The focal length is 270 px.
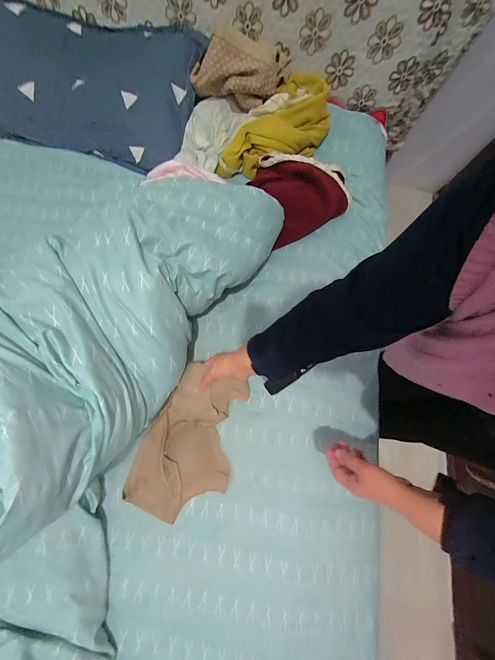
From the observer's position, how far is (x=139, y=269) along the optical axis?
19.92 inches

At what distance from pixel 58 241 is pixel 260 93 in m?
0.712

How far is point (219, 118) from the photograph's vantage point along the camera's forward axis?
867mm

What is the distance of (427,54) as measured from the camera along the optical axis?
2.663 ft

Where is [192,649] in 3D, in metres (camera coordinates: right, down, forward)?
(-0.113, 0.661, 0.562)

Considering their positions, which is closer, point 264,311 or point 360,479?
point 360,479

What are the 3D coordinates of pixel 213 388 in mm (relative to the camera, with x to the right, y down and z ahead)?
(-75, 127, 591)

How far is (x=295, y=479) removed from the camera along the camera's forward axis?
2.078 feet

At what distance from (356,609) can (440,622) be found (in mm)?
968

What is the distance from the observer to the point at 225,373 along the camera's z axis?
0.555m

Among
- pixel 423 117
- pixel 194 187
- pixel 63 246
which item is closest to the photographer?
pixel 63 246

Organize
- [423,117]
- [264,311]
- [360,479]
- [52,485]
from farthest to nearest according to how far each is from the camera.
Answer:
[423,117] > [264,311] > [360,479] > [52,485]

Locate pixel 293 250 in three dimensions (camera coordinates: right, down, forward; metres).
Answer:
(0.133, -0.233, 0.792)

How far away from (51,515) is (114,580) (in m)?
0.326

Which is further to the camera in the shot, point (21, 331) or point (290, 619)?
point (290, 619)

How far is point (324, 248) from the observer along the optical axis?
0.807 metres

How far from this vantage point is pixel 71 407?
43.7cm

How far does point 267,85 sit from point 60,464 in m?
1.025

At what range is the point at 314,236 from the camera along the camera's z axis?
807mm

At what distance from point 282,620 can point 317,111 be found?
130.6cm

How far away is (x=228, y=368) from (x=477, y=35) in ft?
3.986

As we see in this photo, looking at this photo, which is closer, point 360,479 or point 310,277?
point 360,479

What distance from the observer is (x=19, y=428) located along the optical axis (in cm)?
36.9
